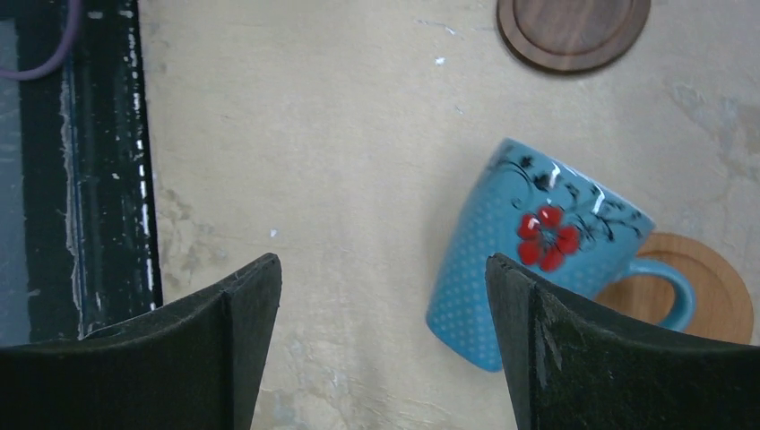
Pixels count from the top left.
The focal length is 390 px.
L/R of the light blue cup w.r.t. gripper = right
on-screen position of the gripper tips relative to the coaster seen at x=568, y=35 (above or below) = below
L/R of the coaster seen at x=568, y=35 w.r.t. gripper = right
